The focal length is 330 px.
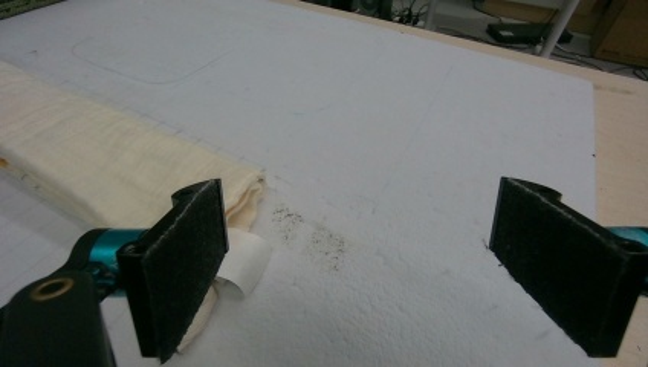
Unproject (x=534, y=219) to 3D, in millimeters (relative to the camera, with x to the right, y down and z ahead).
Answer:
(52, 9, 81)

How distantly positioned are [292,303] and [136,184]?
11.6 cm

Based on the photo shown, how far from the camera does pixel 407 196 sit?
0.209m

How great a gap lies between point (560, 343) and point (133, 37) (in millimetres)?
439

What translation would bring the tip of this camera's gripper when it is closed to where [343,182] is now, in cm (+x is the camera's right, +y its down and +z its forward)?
(0.4, -0.7, 10.3)

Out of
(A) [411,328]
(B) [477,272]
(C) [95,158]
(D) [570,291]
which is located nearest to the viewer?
(D) [570,291]

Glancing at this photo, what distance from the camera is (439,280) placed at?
0.170 m

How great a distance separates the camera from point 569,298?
0.071 meters

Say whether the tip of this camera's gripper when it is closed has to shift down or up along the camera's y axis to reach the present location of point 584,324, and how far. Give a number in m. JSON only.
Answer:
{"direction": "down", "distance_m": 0.022}

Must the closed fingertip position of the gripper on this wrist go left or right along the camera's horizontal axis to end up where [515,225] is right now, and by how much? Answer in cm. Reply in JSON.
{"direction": "right", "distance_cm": 4.2}

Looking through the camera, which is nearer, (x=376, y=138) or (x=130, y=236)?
(x=130, y=236)

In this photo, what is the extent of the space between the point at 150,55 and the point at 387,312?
0.324 meters

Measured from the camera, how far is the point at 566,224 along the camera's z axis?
7.2 centimetres

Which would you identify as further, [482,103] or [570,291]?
[482,103]

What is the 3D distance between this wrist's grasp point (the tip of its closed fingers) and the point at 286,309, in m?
0.075

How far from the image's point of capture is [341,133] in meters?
0.250

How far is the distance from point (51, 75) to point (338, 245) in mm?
306

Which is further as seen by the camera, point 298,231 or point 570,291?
point 298,231

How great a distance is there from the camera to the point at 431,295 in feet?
0.538

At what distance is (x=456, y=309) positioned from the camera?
160mm

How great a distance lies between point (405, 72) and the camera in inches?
12.50

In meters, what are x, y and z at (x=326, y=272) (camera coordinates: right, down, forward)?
(0.001, 0.046, 0.171)

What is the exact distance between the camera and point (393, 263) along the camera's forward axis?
0.176m

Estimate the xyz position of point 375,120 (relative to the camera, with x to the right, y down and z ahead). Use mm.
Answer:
(41, -50, 263)

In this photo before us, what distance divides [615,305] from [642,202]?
0.216 metres

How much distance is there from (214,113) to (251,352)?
18.3 cm

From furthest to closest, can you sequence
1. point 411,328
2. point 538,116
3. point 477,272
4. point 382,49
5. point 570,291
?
point 382,49, point 538,116, point 477,272, point 411,328, point 570,291
